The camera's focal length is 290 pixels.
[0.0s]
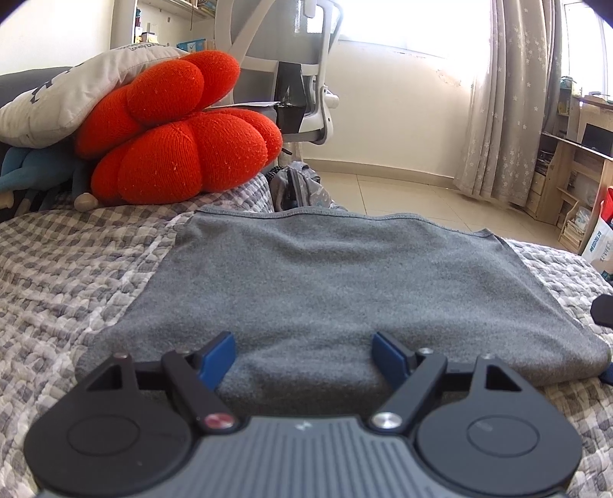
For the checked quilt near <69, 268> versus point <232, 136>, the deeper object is point <232, 136>.
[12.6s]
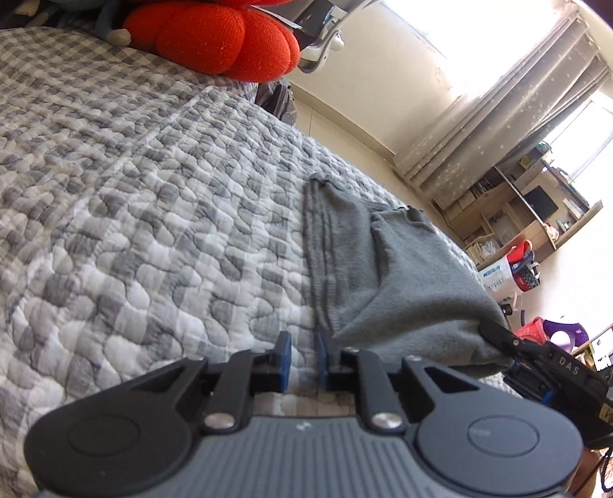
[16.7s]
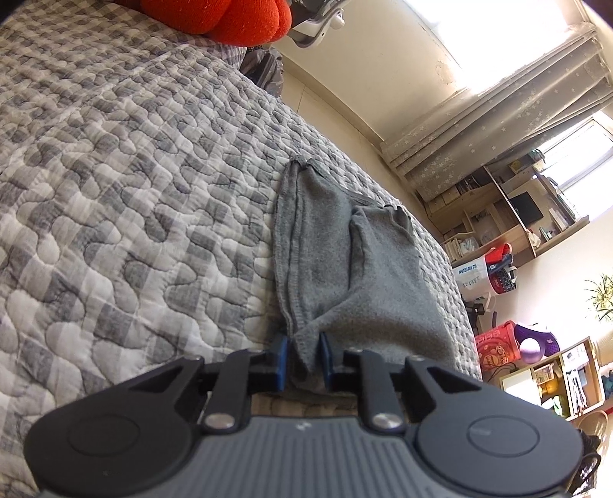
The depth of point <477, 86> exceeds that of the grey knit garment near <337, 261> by 127cm.
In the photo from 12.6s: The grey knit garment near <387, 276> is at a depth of 21cm.
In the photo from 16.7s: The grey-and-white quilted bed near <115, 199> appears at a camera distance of 13cm.
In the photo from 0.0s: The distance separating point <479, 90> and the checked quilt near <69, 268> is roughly 226cm.
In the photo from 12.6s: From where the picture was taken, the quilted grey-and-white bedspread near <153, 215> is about 16cm away.
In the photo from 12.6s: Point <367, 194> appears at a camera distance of 38cm.
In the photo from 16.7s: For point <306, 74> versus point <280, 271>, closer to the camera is point <280, 271>.
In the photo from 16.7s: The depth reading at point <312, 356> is 14cm.
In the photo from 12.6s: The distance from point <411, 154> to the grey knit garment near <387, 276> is 215cm.
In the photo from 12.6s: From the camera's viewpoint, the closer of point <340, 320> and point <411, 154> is point <340, 320>.
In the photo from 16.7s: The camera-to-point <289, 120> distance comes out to 34cm.
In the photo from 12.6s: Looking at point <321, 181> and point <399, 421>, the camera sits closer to point <399, 421>.
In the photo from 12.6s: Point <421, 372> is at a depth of 8cm.
